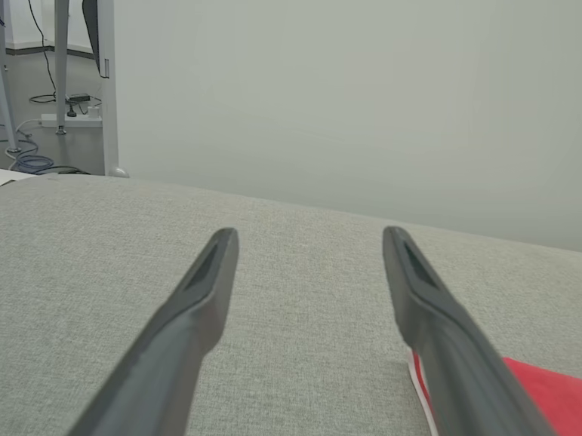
At what distance from the camera does the spot at pixel [324, 330] appear, in centimeters? Digits only. 30
Do you think the spot at pixel [23, 256] or the spot at pixel [162, 161] is closer to the camera? spot at pixel [23, 256]
Where along the depth axis is the spot at pixel [459, 16], counting from the camera, in centimeters? Digits only. 58
Please tell me the depth of the spot at pixel [29, 199] as seen from the camera. Answer in centimeters. Digits only. 42
closest to cam between the spot at pixel [4, 151] and the spot at pixel [391, 81]? spot at pixel [391, 81]
Can you measure the spot at pixel [459, 16] to the spot at pixel [23, 256], in centimeters? Digits only. 68
